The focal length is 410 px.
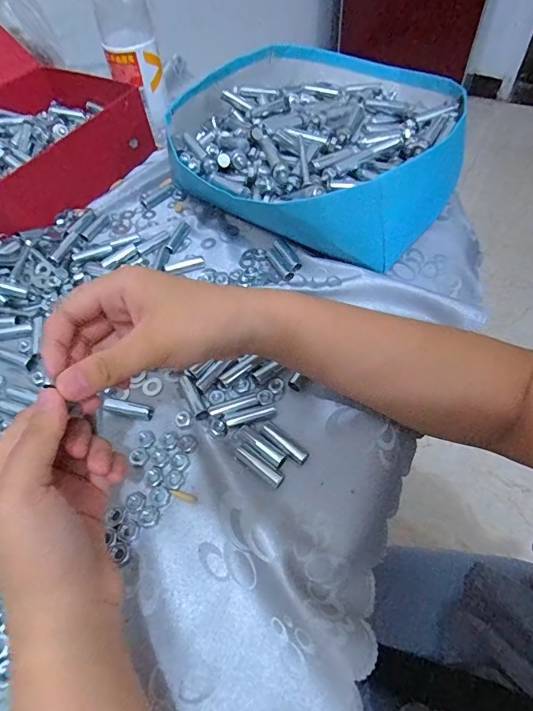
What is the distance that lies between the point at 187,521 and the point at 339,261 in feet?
0.861

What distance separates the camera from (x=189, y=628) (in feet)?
0.805

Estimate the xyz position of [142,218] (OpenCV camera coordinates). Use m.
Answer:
(-0.142, -0.156, 0.465)

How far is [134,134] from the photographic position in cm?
50.1

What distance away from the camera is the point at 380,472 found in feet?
0.976

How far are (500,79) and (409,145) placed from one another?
237.2 cm

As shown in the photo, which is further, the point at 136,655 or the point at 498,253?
the point at 498,253

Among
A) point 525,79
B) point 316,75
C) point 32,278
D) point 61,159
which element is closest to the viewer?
point 32,278

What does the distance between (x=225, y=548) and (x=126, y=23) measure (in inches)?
23.42

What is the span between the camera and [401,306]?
1.206 feet

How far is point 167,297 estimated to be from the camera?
0.760 feet

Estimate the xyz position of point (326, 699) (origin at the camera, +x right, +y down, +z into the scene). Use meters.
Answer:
(0.032, 0.183, 0.222)

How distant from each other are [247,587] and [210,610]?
2.5 centimetres

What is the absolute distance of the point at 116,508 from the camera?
0.281 m

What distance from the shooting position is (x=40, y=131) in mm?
451

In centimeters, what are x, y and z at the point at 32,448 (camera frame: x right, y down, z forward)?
(-10.8, 4.3, 18.9)

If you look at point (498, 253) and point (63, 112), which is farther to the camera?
point (498, 253)

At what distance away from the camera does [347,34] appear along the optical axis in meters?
1.910

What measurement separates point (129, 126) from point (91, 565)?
19.28 inches

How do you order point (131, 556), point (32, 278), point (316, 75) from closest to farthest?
point (131, 556), point (32, 278), point (316, 75)

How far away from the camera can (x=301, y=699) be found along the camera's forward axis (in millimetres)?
223

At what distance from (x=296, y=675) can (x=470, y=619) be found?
233mm

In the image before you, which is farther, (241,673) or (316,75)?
(316,75)
